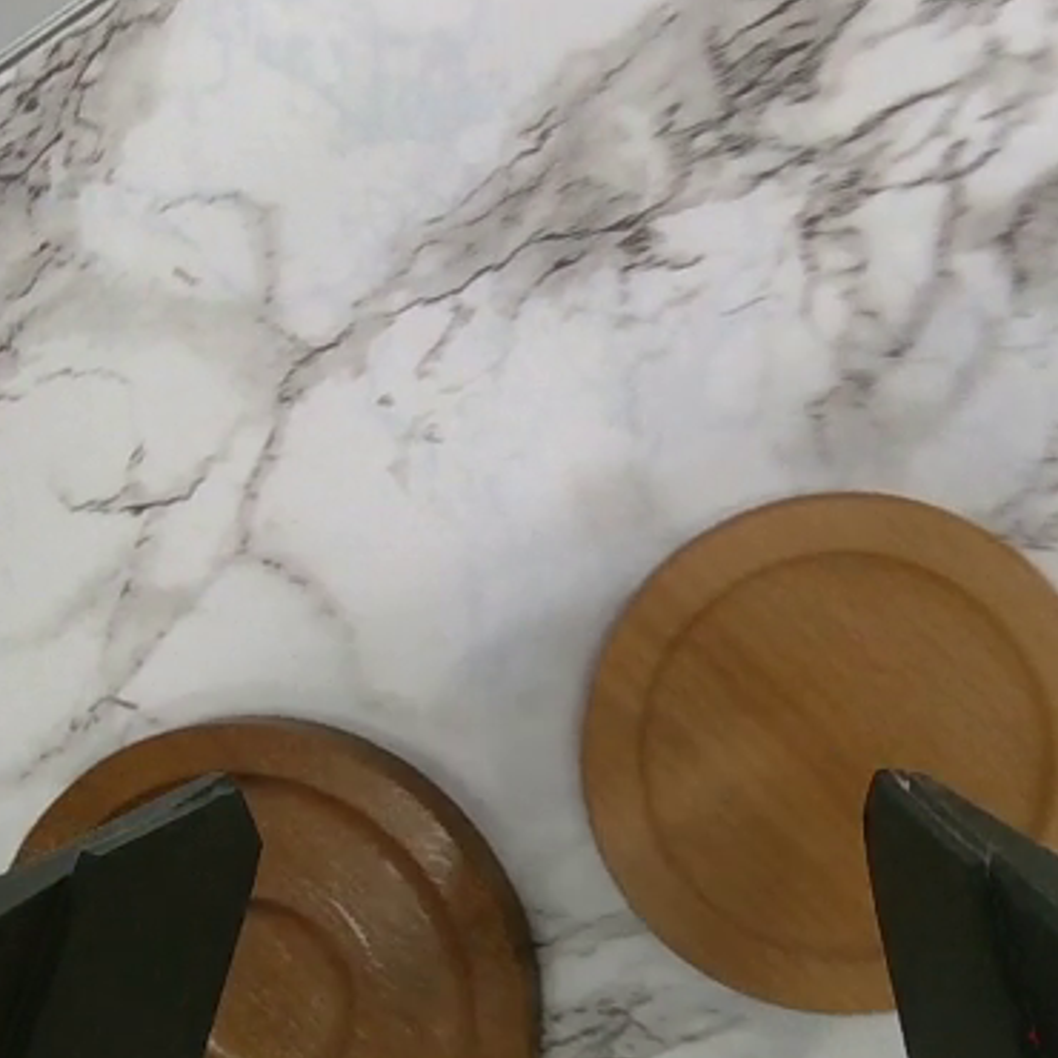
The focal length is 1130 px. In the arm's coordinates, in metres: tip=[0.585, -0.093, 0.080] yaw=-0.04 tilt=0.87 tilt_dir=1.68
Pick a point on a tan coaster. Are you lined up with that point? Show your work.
Tan coaster: at (844, 744)
Where the gripper would land if lowered straight down: (616, 758)
Error right in the image ~ 0.040 m
Error up in the image ~ 0.003 m
Image right, in the arm's axes = (cos(yaw), sin(yaw)) = (cos(-0.04), sin(-0.04)) = (0.999, -0.040)
Image up, in the arm's axes = (-sin(yaw), cos(yaw)) = (0.040, 0.999)
Move = error right * image right + error up * image up = 0.040 * (0.999, -0.040) + 0.003 * (0.040, 0.999) = (0.040, 0.001) m
Goal = tip + move = (0.585, -0.093) + (0.040, 0.001) = (0.625, -0.092) m
Length of the move = sqrt(0.040**2 + 0.001**2) = 0.040 m
Lined up (within 0.02 m)? 0.040 >= 0.02, so no
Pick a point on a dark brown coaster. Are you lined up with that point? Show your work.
Dark brown coaster: at (301, 1002)
Where the gripper would land if lowered straight down: (616, 758)
Error right in the image ~ -0.062 m
Error up in the image ~ -0.049 m
Image right, in the arm's axes = (cos(yaw), sin(yaw)) = (cos(-0.04), sin(-0.04)) = (0.999, -0.040)
Image up, in the arm's axes = (-sin(yaw), cos(yaw)) = (0.040, 0.999)
Move = error right * image right + error up * image up = -0.062 * (0.999, -0.040) + (-0.049) * (0.040, 0.999) = (-0.064, -0.046) m
Goal = tip + move = (0.585, -0.093) + (-0.064, -0.046) = (0.521, -0.139) m
Length of the move = sqrt((-0.064)**2 + (-0.046)**2) = 0.079 m
Lined up (within 0.02 m)? 0.079 >= 0.02, so no
